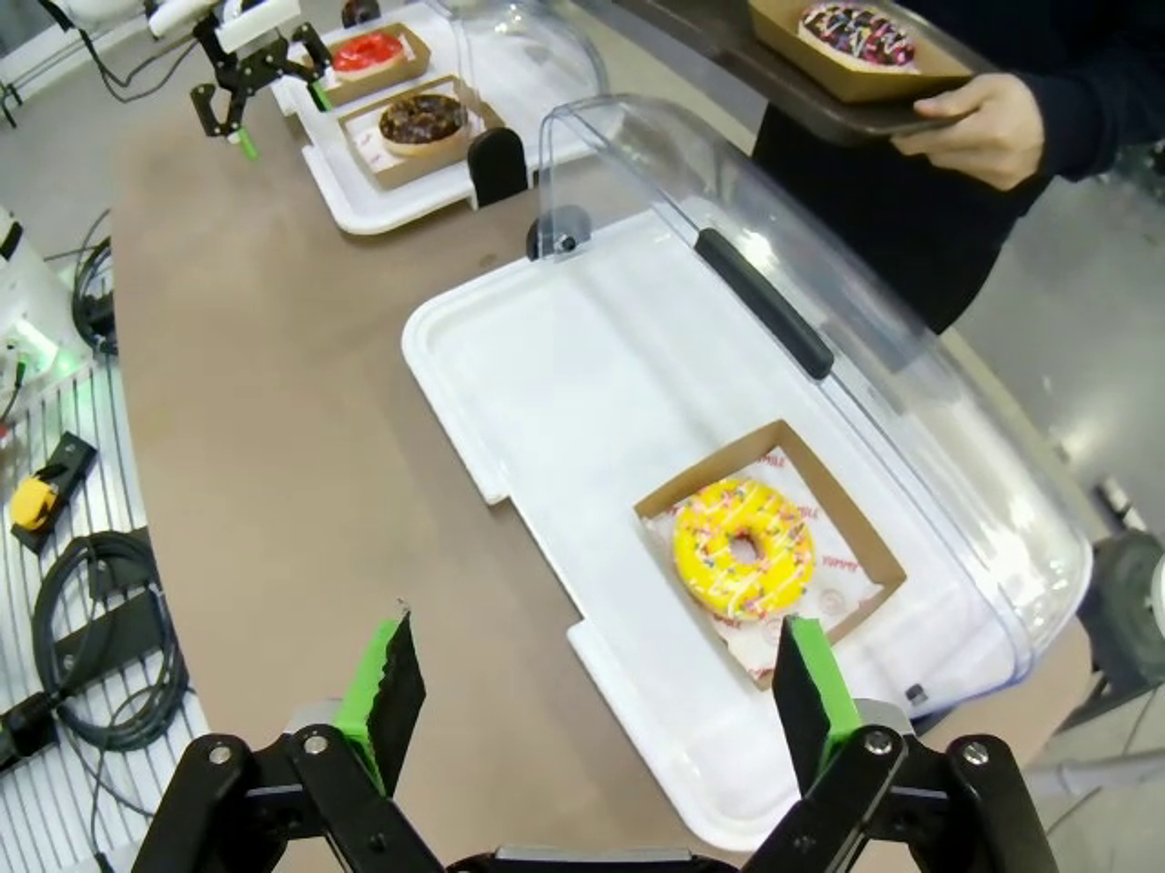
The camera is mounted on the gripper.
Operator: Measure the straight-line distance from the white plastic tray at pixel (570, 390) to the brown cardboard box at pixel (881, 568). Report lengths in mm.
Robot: Approximately 258 mm
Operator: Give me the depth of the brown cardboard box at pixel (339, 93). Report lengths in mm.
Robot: Approximately 658 mm
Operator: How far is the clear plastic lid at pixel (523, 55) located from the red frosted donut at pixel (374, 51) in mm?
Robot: Approximately 302 mm
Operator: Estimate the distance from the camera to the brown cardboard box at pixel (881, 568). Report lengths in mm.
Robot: Approximately 412 mm
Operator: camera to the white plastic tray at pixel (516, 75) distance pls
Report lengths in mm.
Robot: Approximately 529 mm
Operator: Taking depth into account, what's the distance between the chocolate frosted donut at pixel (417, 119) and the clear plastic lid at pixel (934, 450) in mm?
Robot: Approximately 591 mm
